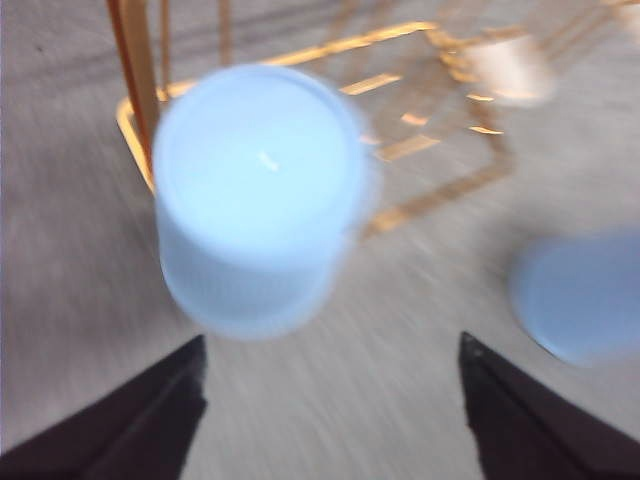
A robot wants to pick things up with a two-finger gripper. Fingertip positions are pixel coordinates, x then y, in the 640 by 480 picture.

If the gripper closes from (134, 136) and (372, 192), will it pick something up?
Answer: Yes

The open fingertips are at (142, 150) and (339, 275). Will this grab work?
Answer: Yes

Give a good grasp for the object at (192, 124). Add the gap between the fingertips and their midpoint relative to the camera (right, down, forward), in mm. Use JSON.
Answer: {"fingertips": [[123, 199], [369, 220]], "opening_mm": 86, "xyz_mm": [-27, -10, 161]}

